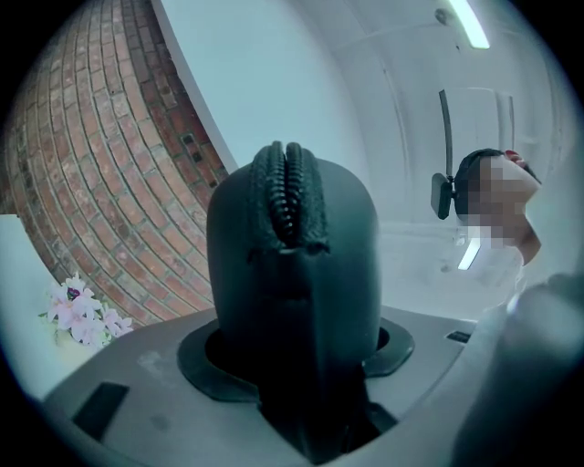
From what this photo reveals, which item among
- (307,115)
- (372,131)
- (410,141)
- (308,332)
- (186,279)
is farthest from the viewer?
(372,131)

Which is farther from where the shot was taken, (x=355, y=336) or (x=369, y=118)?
(x=369, y=118)

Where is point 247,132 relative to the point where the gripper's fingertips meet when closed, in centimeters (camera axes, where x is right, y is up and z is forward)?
(-17.1, 40.1, 29.4)

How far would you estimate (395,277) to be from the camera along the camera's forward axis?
86.48 inches

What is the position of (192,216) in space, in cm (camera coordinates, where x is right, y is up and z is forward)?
(-36.5, 5.8, 42.8)

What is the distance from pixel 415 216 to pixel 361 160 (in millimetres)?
1114

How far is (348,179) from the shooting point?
0.280 ft

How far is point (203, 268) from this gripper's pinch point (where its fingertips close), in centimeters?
51.4

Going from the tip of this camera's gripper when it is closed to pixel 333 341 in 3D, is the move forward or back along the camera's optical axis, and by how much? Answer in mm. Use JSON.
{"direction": "back", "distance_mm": 45}

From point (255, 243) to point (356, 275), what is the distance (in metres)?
0.056

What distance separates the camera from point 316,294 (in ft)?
0.212

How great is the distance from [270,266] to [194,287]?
562 millimetres

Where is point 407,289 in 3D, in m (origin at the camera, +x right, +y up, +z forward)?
(2.185, -1.109, 2.134)

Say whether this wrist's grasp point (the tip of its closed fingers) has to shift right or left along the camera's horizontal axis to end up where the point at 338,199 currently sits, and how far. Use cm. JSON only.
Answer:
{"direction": "right", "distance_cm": 1.8}

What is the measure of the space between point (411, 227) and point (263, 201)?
2048 mm

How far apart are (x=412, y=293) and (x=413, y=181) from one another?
2135 millimetres

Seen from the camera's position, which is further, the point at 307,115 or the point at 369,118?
the point at 369,118

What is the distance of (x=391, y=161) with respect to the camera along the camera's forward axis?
1400mm

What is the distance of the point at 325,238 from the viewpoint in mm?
69

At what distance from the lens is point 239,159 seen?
401 mm

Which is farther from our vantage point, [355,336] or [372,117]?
[372,117]

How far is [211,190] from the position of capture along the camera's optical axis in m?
0.467

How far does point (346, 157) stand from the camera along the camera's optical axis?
1.025 metres

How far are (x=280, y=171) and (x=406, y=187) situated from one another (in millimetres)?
2064

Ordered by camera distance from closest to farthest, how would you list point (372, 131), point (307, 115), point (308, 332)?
point (308, 332) < point (307, 115) < point (372, 131)

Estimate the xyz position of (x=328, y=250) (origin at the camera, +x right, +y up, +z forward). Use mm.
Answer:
(17, -9, 68)

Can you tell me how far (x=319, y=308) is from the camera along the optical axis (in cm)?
6.4
